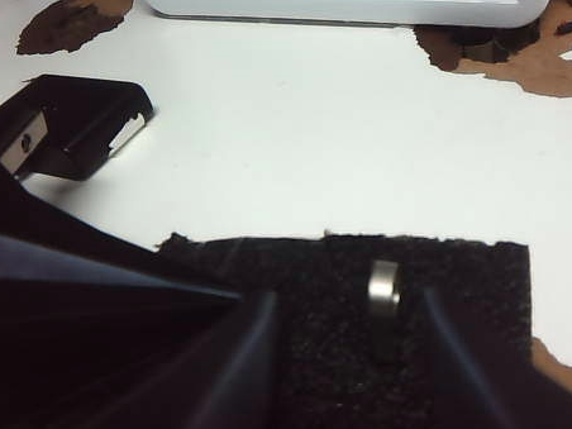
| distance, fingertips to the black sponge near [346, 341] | 34mm. |
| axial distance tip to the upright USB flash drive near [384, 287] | 22mm. |
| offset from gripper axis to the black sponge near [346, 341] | Right 10mm / down 21mm. |
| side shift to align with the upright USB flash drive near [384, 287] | Right 17mm. |
